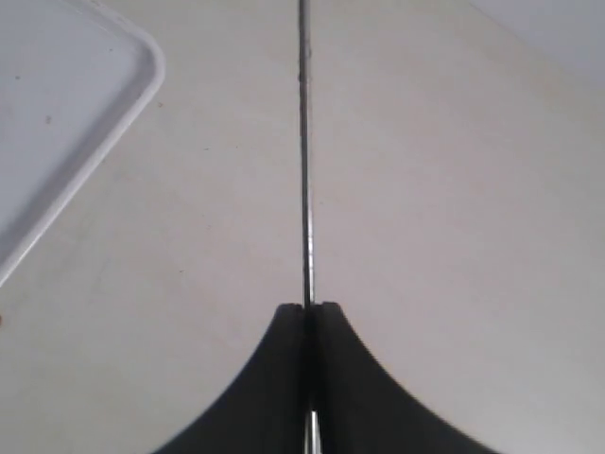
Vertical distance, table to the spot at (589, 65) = 1.6 cm
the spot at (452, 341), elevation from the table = 0.0 cm
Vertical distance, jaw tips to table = 18.9 cm
